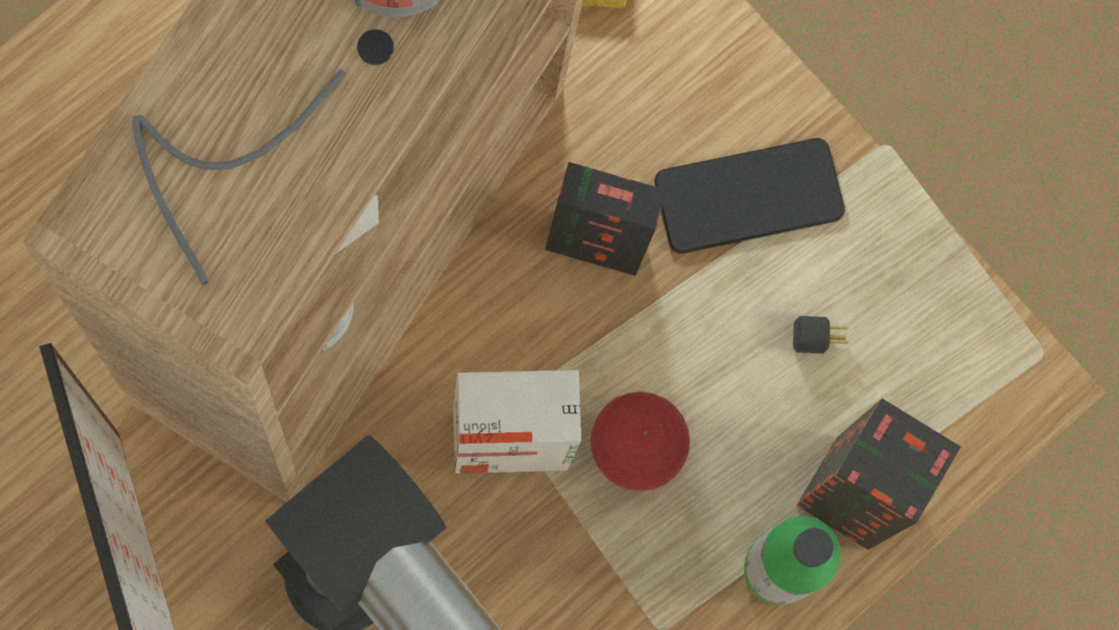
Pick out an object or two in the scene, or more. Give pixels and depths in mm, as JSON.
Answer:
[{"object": "plug", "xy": [815, 334], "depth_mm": 2028}, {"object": "box", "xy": [604, 219], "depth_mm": 1905}]

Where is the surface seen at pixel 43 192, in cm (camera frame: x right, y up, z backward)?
(-45.0, 10.7, -204.0)

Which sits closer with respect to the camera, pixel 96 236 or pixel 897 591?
pixel 96 236

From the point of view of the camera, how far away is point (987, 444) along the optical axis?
6.719 feet

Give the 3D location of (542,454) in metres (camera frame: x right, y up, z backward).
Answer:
(-0.014, -0.114, -1.920)

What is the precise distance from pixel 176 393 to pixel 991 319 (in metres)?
0.754

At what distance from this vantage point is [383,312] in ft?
6.003

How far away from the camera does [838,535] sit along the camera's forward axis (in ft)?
6.637

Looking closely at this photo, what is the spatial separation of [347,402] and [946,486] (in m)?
0.524

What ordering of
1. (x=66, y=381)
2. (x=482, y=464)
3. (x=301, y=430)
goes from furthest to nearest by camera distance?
(x=482, y=464)
(x=301, y=430)
(x=66, y=381)

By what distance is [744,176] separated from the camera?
207.4 centimetres

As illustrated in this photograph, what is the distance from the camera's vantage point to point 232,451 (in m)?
1.873

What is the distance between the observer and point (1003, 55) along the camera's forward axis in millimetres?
2839

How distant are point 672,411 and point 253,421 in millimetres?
485

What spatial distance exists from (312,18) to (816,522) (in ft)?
2.154

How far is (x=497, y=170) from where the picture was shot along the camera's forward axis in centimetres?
205.5

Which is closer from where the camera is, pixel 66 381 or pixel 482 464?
pixel 66 381

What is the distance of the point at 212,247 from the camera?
143.6cm
